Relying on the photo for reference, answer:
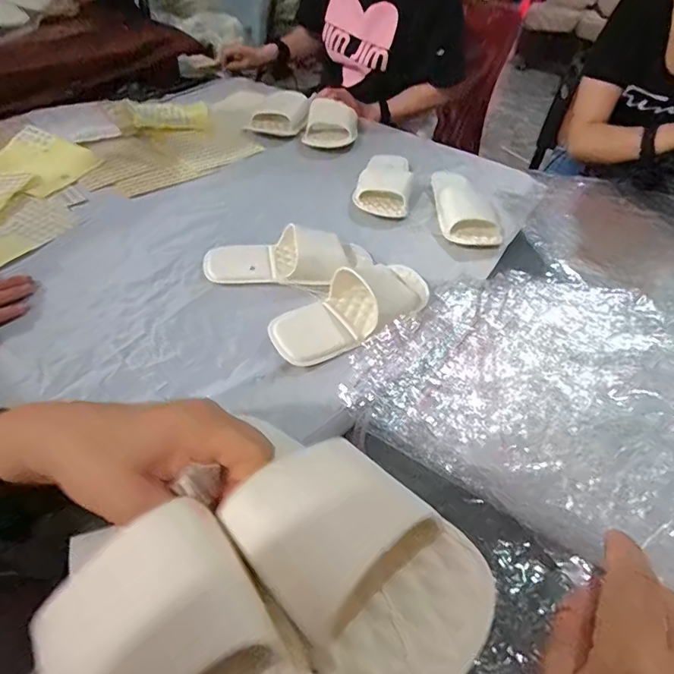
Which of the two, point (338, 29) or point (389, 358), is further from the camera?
point (338, 29)

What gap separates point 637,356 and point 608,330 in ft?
0.162

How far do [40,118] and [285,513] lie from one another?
3.471 ft

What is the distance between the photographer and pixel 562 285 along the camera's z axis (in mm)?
636

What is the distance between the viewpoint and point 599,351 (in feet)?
1.733

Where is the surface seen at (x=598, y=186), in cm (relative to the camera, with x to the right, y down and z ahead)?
(57.8, -33.3, 97.1)

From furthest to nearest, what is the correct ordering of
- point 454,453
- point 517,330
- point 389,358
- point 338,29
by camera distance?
1. point 338,29
2. point 517,330
3. point 389,358
4. point 454,453

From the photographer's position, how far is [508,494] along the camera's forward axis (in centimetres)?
41.0

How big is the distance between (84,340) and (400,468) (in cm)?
40.2

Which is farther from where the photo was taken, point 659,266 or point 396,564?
point 659,266

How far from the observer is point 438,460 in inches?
17.00

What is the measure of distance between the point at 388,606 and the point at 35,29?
3.905ft

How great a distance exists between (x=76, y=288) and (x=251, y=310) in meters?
0.242

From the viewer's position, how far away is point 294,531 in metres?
0.215

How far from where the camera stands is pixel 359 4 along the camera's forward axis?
45.42 inches

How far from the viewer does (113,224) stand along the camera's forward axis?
0.711 meters

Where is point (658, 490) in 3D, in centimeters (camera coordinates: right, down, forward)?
(29.5, 14.1, 40.3)

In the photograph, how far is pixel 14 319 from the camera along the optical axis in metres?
0.534

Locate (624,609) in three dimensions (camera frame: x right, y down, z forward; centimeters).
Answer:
(11.7, 11.1, 17.9)

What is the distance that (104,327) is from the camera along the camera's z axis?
54.2 cm

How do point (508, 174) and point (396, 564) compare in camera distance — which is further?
point (508, 174)

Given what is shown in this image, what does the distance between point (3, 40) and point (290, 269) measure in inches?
30.37

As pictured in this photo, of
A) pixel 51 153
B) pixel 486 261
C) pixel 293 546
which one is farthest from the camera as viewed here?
pixel 51 153
